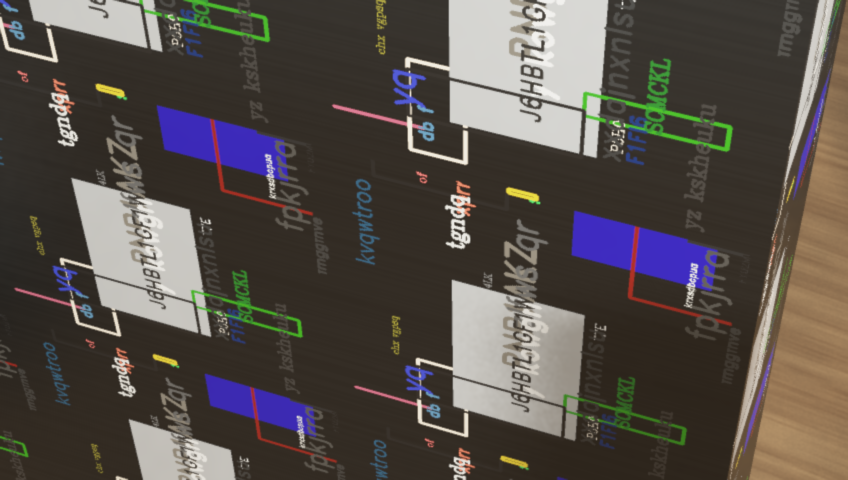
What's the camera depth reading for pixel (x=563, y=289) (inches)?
11.8
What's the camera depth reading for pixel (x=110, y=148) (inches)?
12.5
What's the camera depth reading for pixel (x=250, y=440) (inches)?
14.6
